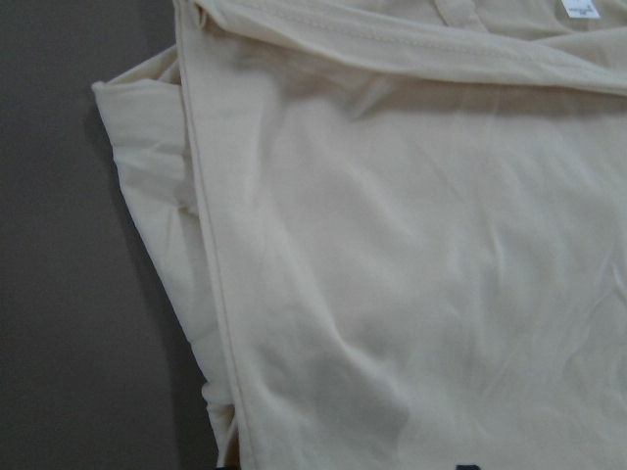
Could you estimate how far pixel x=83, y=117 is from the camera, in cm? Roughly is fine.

19 cm.

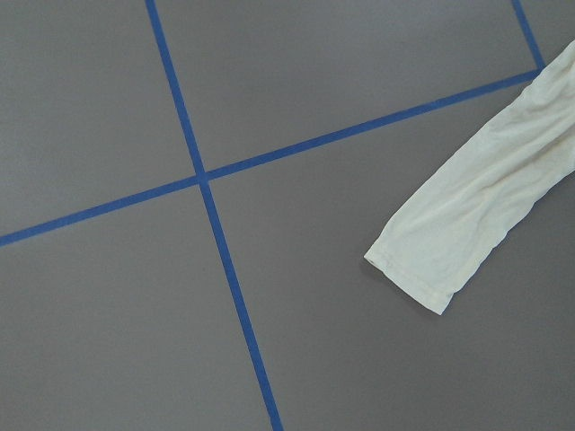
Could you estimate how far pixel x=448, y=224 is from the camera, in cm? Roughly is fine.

44 cm.

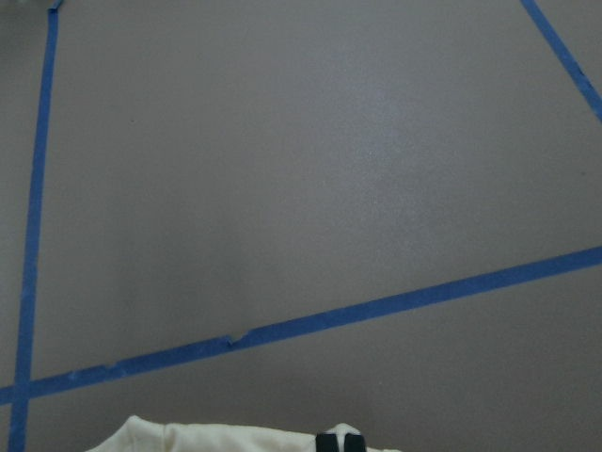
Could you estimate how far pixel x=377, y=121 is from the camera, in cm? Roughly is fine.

31 cm.

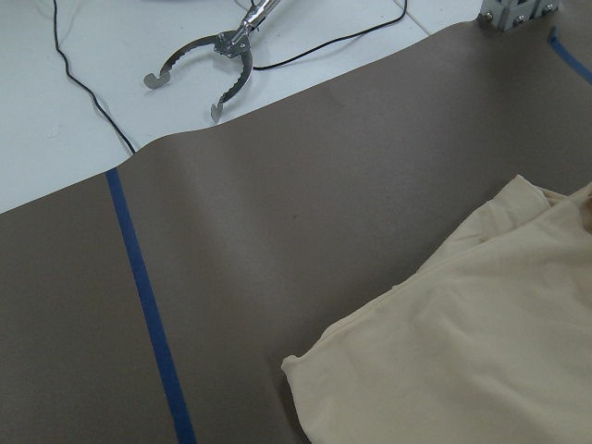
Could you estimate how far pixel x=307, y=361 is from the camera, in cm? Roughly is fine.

26 cm.

